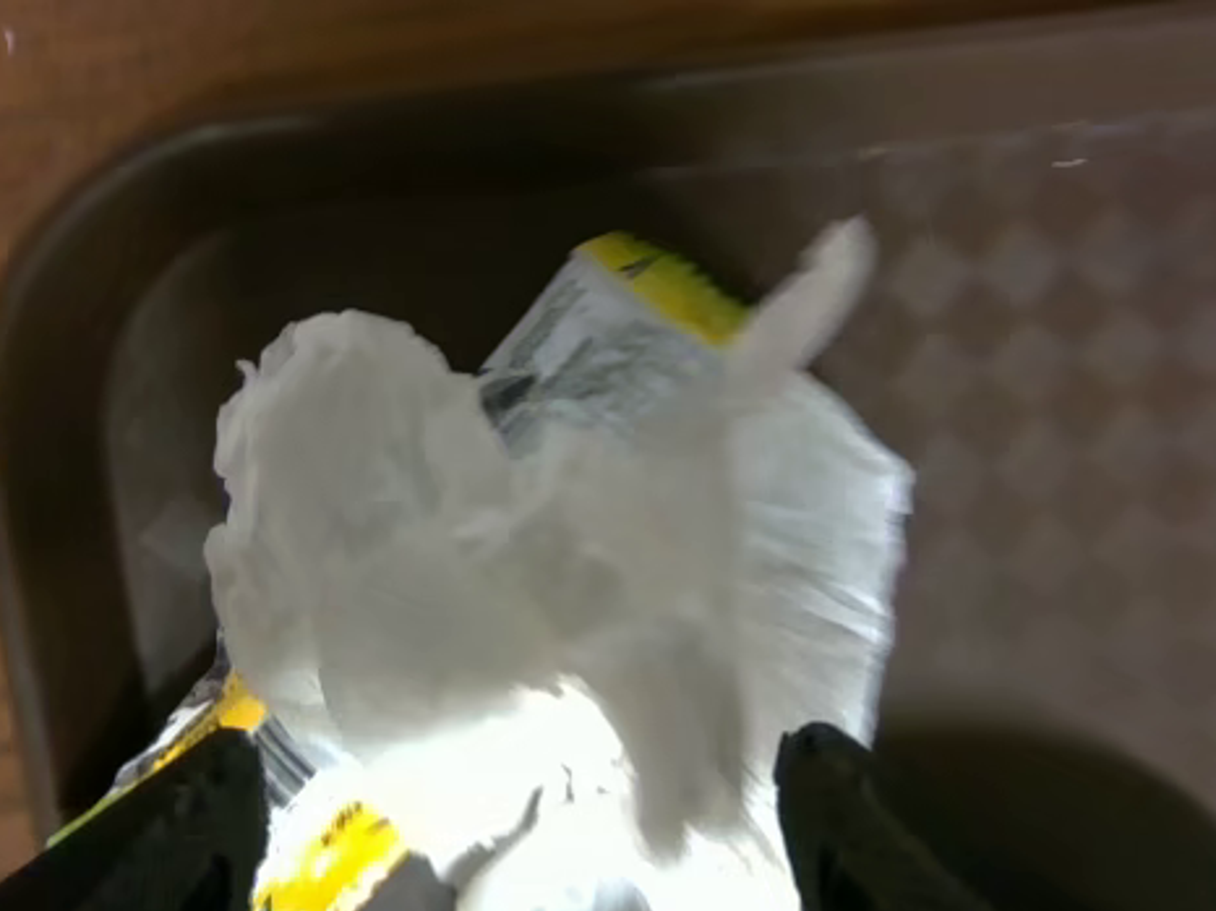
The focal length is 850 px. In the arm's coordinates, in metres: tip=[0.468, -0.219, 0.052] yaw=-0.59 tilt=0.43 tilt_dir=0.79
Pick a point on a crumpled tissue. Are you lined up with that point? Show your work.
Crumpled tissue: at (510, 601)
Spot straight below the gripper: (500, 742)
Error right in the picture ≈ 0.001 m
Error up in the picture ≈ 0.017 m
Picture right, in the arm's axes = (cos(yaw), sin(yaw)) = (cos(-0.59), sin(-0.59)) = (0.831, -0.556)
Picture up, in the arm's axes = (-sin(yaw), cos(yaw)) = (0.556, 0.831)
Move = error right × picture right + error up × picture up = 0.001 × (0.831, -0.556) + 0.017 × (0.556, 0.831) = (0.010, 0.014) m
Goal = tip + move = (0.468, -0.219) + (0.010, 0.014) = (0.478, -0.205) m
Length of the move = √(0.010² + 0.014²) = 0.017 m
Lined up (within 0.02 m)? 0.017 < 0.02, so yes
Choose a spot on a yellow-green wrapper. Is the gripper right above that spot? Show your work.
Yellow-green wrapper: at (638, 275)
Spot straight below the gripper: (500, 742)
Error right in the picture ≈ 0.023 m
Error up in the picture ≈ 0.064 m
Picture right, in the arm's axes = (cos(yaw), sin(yaw)) = (cos(-0.59), sin(-0.59)) = (0.831, -0.556)
Picture up, in the arm's axes = (-sin(yaw), cos(yaw)) = (0.556, 0.831)
Move = error right × picture right + error up × picture up = 0.023 × (0.831, -0.556) + 0.064 × (0.556, 0.831) = (0.055, 0.040) m
Goal = tip + move = (0.468, -0.219) + (0.055, 0.040) = (0.523, -0.179) m
Length of the move = √(0.055² + 0.040²) = 0.068 m
Lined up (within 0.02 m)? 0.068 ≥ 0.02, so no
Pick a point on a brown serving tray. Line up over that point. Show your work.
Brown serving tray: at (1136, 392)
Spot straight below the gripper: (500, 742)
Error right in the picture ≈ 0.118 m
Error up in the picture ≈ 0.047 m
Picture right, in the arm's axes = (cos(yaw), sin(yaw)) = (cos(-0.59), sin(-0.59)) = (0.831, -0.556)
Picture up, in the arm's axes = (-sin(yaw), cos(yaw)) = (0.556, 0.831)
Move = error right × picture right + error up × picture up = 0.118 × (0.831, -0.556) + 0.047 × (0.556, 0.831) = (0.124, -0.027) m
Goal = tip + move = (0.468, -0.219) + (0.124, -0.027) = (0.592, -0.246) m
Length of the move = √(0.124² + (-0.027)²) = 0.127 m
Already lined up (within 0.02 m)? 0.127 ≥ 0.02, so no
